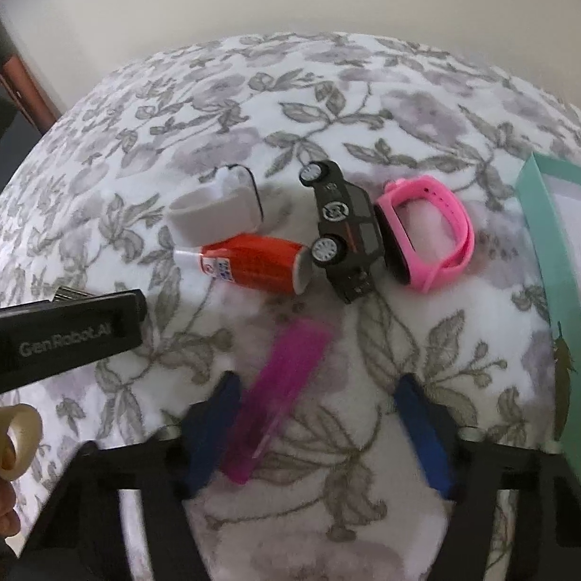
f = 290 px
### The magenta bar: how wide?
1.9 centimeters.

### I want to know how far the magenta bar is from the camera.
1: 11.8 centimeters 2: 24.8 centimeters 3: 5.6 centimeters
1

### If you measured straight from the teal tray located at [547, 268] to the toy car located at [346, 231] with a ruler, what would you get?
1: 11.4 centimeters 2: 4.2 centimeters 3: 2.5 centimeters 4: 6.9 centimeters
1

